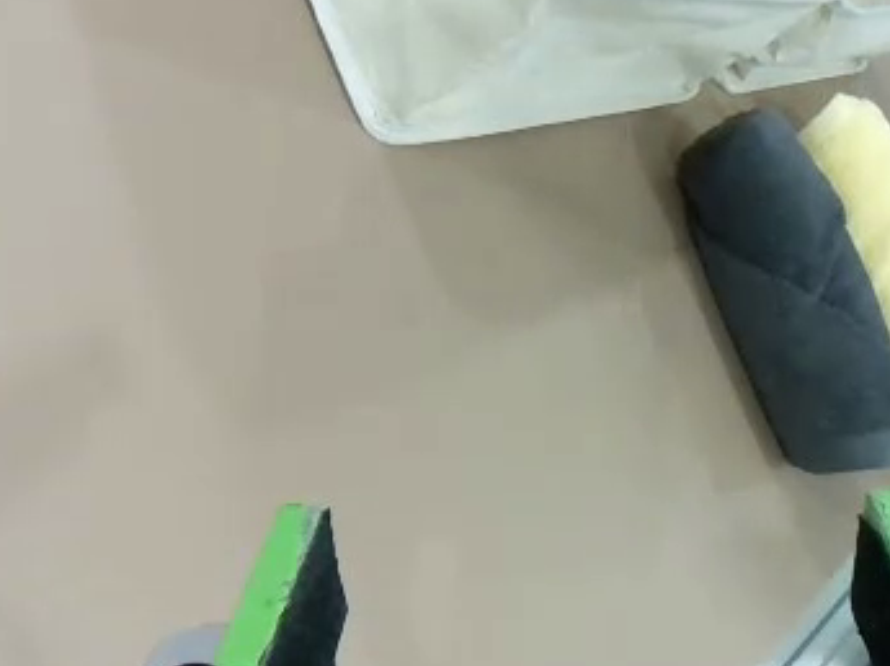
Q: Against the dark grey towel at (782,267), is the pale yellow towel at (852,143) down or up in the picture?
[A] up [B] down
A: A
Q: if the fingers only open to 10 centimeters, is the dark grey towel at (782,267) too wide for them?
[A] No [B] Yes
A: A
